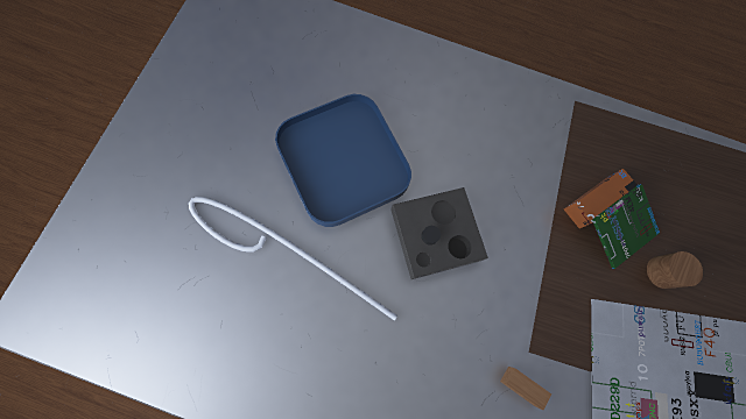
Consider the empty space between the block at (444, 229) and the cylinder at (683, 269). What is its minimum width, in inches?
approx. 8.3 inches
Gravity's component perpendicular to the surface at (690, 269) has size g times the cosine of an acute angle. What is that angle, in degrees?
approx. 0°
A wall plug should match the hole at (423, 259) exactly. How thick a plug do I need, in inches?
approx. 0.7 inches
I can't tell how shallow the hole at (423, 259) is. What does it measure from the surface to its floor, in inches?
approx. 0.2 inches
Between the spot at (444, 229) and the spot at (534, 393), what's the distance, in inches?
approx. 8.1 inches
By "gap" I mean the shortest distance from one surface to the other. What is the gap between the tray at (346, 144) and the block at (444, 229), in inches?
approx. 0.4 inches
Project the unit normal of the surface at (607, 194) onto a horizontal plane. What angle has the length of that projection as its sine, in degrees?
approx. 0°
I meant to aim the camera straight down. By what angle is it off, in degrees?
approx. 16°
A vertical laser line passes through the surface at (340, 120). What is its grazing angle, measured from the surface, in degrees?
approx. 90°
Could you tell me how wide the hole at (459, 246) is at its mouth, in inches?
approx. 1.1 inches
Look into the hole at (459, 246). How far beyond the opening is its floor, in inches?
approx. 0.8 inches
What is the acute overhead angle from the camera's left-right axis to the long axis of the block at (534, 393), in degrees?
approx. 35°
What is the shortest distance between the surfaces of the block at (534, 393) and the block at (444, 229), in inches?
approx. 4.9 inches
